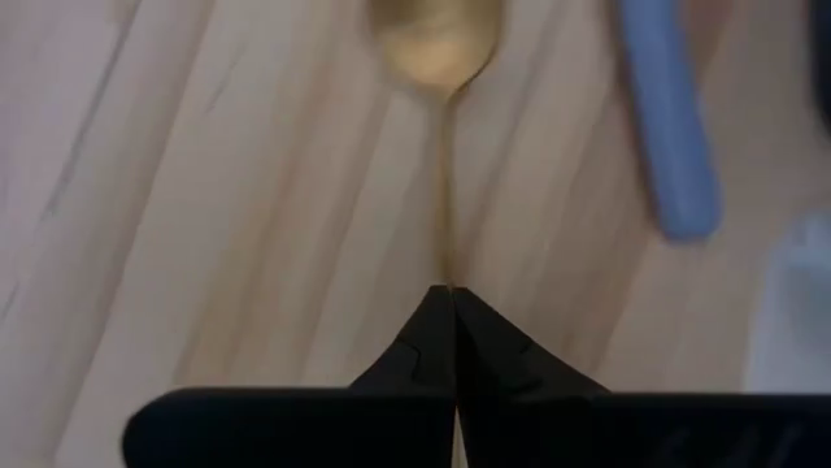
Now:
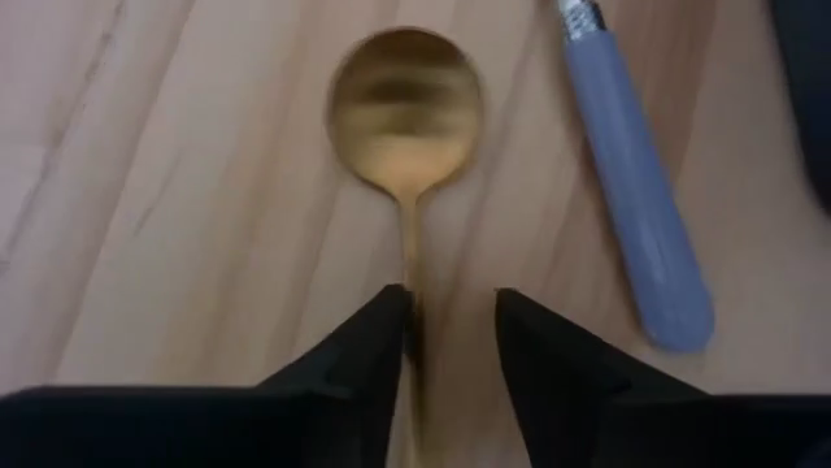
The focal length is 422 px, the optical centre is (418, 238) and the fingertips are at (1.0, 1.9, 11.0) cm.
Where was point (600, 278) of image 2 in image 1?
[623, 178]
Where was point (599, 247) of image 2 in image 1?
[624, 146]
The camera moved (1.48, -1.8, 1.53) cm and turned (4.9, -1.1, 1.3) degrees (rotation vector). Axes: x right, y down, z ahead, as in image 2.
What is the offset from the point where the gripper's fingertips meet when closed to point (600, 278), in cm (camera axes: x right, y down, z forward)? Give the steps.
Same point in image 1: (623, 178)
Lens distortion: small
With the camera's turn undone = (623, 178) rotated by (-4.9, 1.1, -1.3) degrees = (630, 209)
Disparity in y = 209 − 278 = -69 px
Pixels from centre = 209 − 238 = -29 px
Depth = (focal length × move down − pixels from centre × move ahead) ÷ disparity = (422 × (-1.8) − (-29) × 1.53) ÷ (-69) = (-759.6 − (-44.37)) ÷ (-69) = -715.23 ÷ (-69) = 10.4 cm
Right of the camera = (x − centre x) × depth ÷ focal length = (600 − 418) × 10.4 ÷ 422 = 4.5 cm
Down from the camera = (y − centre y) × depth ÷ focal length = (278 − 238) × 10.4 ÷ 422 = 1.0 cm
Offset = (right, down, depth) − fingertips = (4.5, 1.0, 10.4) − (1.0, 1.9, 11.0) = (3.5, -0.9, -0.6) cm
Between the fingers? maybe
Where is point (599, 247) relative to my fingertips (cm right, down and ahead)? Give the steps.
Same point in image 1: (624, 146)
Lens distortion: small
With the camera's turn undone = (624, 146) rotated by (-4.9, 1.1, -1.3) degrees = (629, 178)
Disparity in y = 178 − 247 = -69 px
Pixels from centre = 178 − 238 = -60 px
Depth = (focal length × move down − pixels from centre × move ahead) ÷ disparity = (422 × (-1.8) − (-60) × 1.53) ÷ (-69) = (-759.6 − (-91.8)) ÷ (-69) = -667.8 ÷ (-69) = 9.7 cm
Right of the camera = (x − centre x) × depth ÷ focal length = (599 − 418) × 9.7 ÷ 422 = 4.2 cm
Down from the camera = (y − centre y) × depth ÷ focal length = (247 − 238) × 9.7 ÷ 422 = 0.2 cm
Offset = (right, down, depth) − fingertips = (4.2, 0.2, 9.7) − (1.0, 1.9, 11.0) = (3.2, -1.7, -1.3) cm
Between the fingers? no
